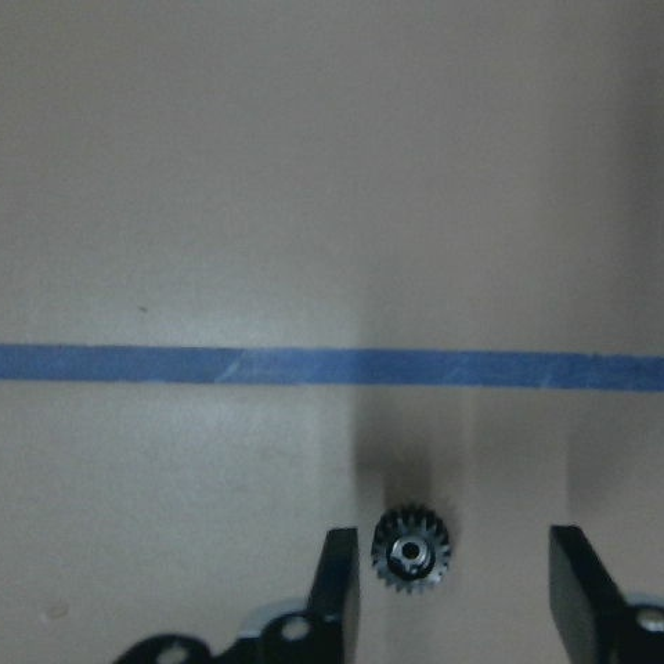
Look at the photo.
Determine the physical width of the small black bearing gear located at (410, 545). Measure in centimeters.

2.2 cm

